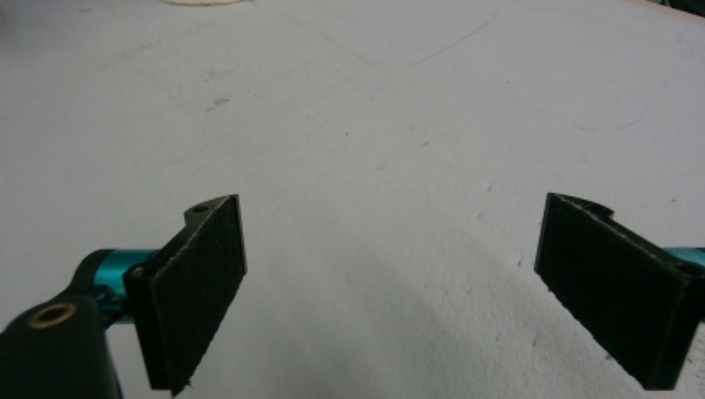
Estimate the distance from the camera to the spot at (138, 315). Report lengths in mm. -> I'd estimate 63 mm.
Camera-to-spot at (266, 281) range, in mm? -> Roughly 146 mm.
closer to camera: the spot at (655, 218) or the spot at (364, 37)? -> The closer one is the spot at (655, 218).
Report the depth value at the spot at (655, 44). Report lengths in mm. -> Depth: 274 mm.
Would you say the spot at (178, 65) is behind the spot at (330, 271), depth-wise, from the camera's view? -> yes
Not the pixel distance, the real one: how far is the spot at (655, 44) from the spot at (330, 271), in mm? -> It's about 309 mm.
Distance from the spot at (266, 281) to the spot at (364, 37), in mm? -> Just about 207 mm.
